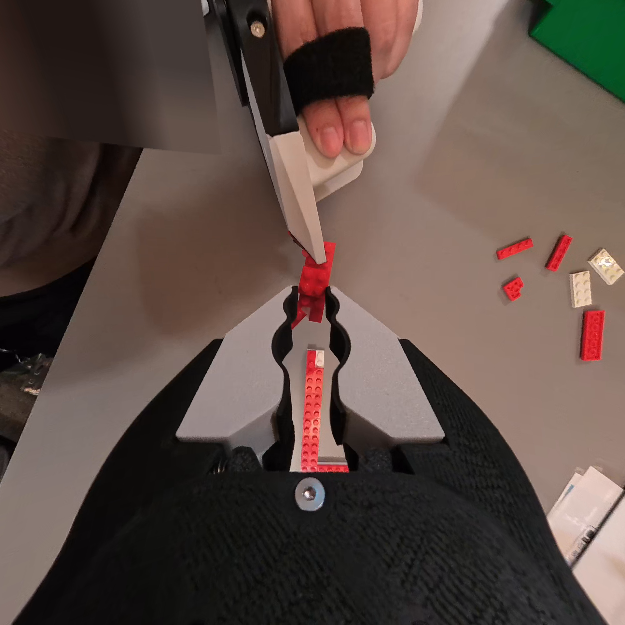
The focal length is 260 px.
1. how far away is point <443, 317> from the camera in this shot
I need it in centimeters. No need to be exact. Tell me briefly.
The z-distance from the camera to point <443, 317> is 25 centimeters.
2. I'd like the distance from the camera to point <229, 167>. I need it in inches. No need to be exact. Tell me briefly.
The distance from the camera to point <229, 167> is 9 inches.
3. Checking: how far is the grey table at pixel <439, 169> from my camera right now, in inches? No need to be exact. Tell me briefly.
In camera coordinates, the grey table at pixel <439, 169> has a depth of 9 inches.
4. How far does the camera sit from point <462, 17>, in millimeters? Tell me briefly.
Point <462, 17> has a depth from the camera of 215 millimeters.
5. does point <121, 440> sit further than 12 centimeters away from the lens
No.
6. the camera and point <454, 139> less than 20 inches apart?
Yes.
